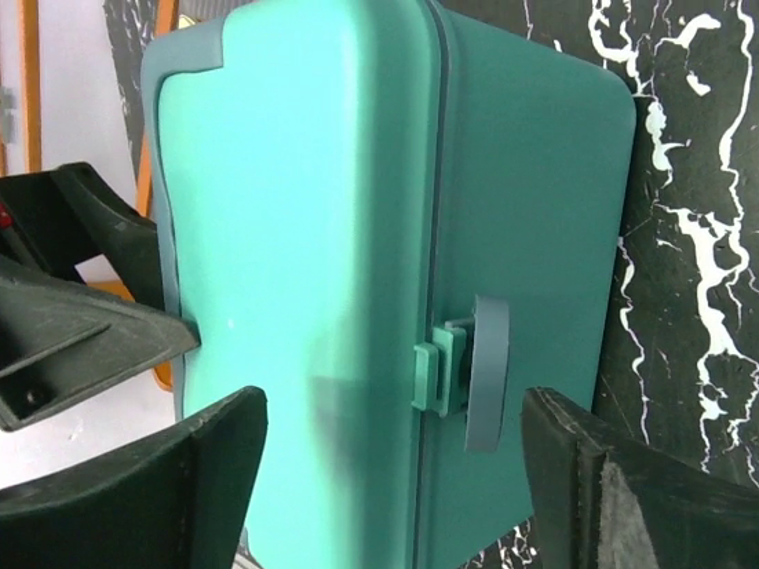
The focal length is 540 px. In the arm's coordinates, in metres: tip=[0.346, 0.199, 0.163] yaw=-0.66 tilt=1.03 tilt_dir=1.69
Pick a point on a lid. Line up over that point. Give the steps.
Lid: at (298, 141)
Spot straight below the gripper: (438, 384)
Gap right in the picture: about -0.030 m
Gap up in the picture: about 0.068 m
Picture right, in the arm's axes = (cos(yaw), sin(yaw)) = (cos(-0.66), sin(-0.66)) = (0.790, -0.613)
Picture up, in the arm's axes = (-sin(yaw), cos(yaw)) = (0.613, 0.790)
Move = gap right * picture right + gap up * picture up = -0.030 * (0.790, -0.613) + 0.068 * (0.613, 0.790) = (0.018, 0.072) m
Target = tip + move = (0.346, 0.199) + (0.018, 0.072) = (0.364, 0.271) m
Distance to move = sqrt(0.018^2 + 0.072^2) = 0.074 m
Lined up before moving (within 0.02 m)? 0.074 >= 0.02, so no
